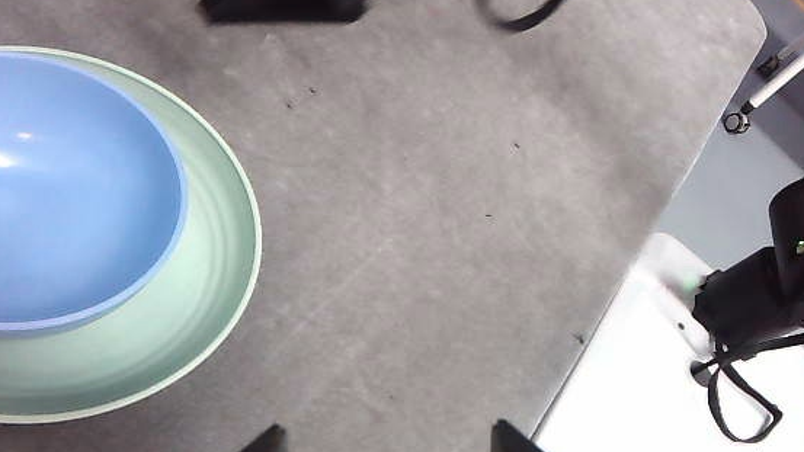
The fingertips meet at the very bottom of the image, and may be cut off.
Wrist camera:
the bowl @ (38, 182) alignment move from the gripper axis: left by 16.9 centimeters, up by 0.6 centimeters
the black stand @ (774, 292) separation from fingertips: 40.8 centimeters
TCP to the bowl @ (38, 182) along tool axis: 20.8 centimeters
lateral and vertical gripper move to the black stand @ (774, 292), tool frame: right by 25.3 centimeters, down by 8.9 centimeters
